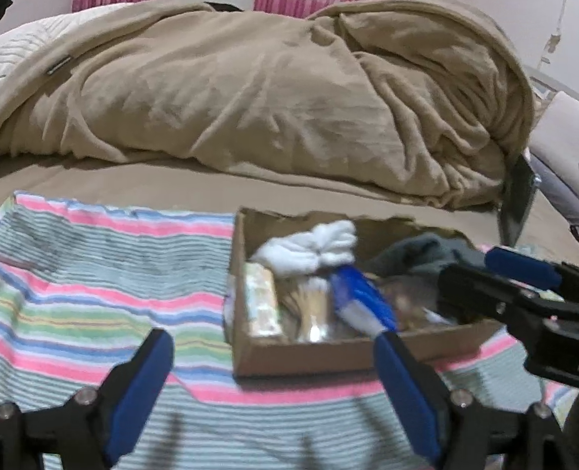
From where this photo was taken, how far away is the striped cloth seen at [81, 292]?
Approx. 22.8 cm

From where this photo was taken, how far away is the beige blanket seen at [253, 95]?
Approx. 39.6 cm

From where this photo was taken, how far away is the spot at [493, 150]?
Approx. 55.7 cm

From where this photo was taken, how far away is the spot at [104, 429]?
Approx. 5.7 cm

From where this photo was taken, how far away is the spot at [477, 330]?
Approx. 21.9 cm

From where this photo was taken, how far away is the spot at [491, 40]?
Approx. 37.1 cm

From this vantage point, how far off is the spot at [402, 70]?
Approx. 46.4 cm

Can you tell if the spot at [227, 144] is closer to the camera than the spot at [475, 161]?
Yes

